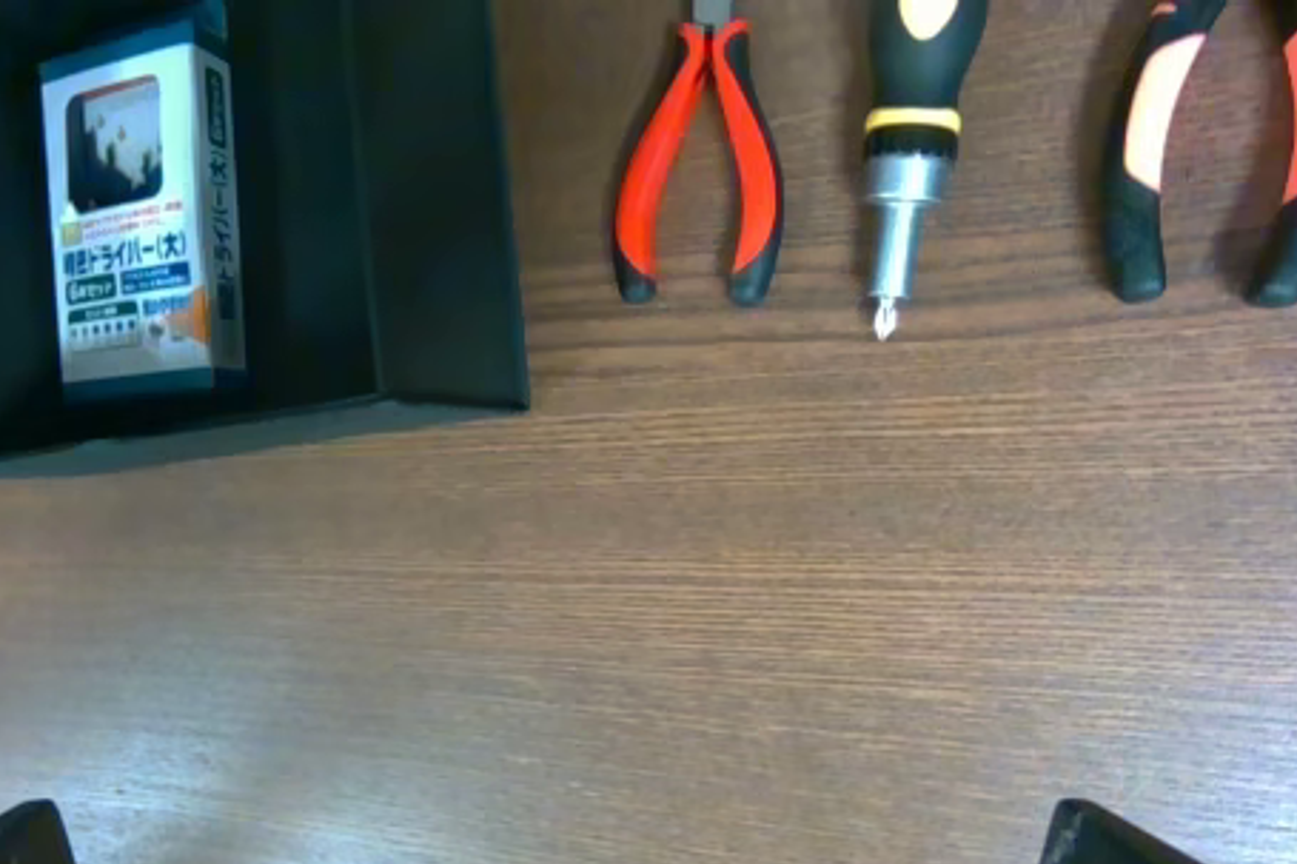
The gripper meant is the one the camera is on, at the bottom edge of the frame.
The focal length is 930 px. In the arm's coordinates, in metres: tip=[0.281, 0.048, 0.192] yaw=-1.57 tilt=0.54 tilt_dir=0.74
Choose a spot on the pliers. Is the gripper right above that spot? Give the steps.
Pliers: pixel (725, 55)
Spot straight below the gripper: (816, 602)
Error right in the picture: about -0.027 m
Error up in the picture: about 0.161 m
Picture right, in the arm's axes = (cos(yaw), sin(yaw)) = (cos(-1.57), sin(-1.57)) = (0.001, -1.000)
Picture up, in the arm's axes = (-sin(yaw), cos(yaw)) = (1.000, 0.001)
Move = error right * picture right + error up * picture up = -0.027 * (0.001, -1.000) + 0.161 * (1.000, 0.001) = (0.161, 0.027) m
Target = tip + move = (0.281, 0.048) + (0.161, 0.027) = (0.442, 0.075) m
Length of the move = sqrt(0.161^2 + 0.027^2) = 0.163 m
Lined up (within 0.02 m)? 0.163 >= 0.02, so no
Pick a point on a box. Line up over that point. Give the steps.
Box: pixel (141, 229)
Spot straight below the gripper: (816, 602)
Error right in the picture: about -0.243 m
Error up in the picture: about 0.127 m
Picture right, in the arm's axes = (cos(yaw), sin(yaw)) = (cos(-1.57), sin(-1.57)) = (0.001, -1.000)
Picture up, in the arm's axes = (-sin(yaw), cos(yaw)) = (1.000, 0.001)
Move = error right * picture right + error up * picture up = -0.243 * (0.001, -1.000) + 0.127 * (1.000, 0.001) = (0.127, 0.243) m
Target = tip + move = (0.281, 0.048) + (0.127, 0.243) = (0.408, 0.291) m
Length of the move = sqrt(0.127^2 + 0.243^2) = 0.274 m
Lined up to begin with (within 0.02 m)? 0.274 >= 0.02, so no
